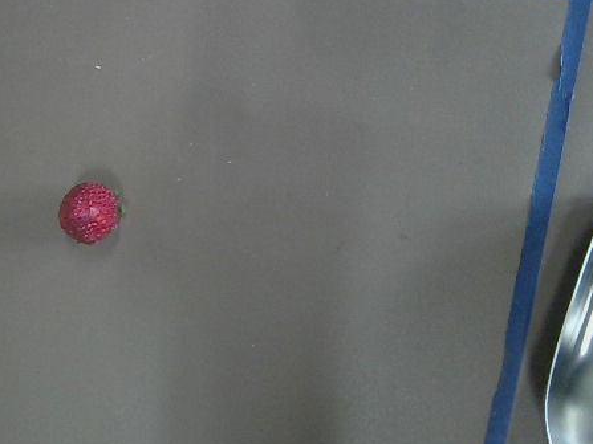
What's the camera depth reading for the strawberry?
It's 12.3 inches away.
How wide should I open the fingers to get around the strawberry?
Just about 1.2 inches.
